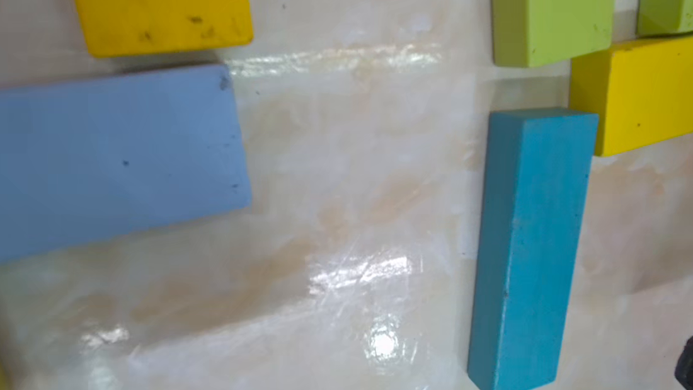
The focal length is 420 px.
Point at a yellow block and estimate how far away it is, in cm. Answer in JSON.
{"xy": [658, 87], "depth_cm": 13.2}
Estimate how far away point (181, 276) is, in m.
0.107
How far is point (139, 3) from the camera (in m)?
0.076
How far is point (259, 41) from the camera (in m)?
0.098
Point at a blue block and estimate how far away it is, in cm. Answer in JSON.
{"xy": [540, 142], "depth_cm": 12.1}
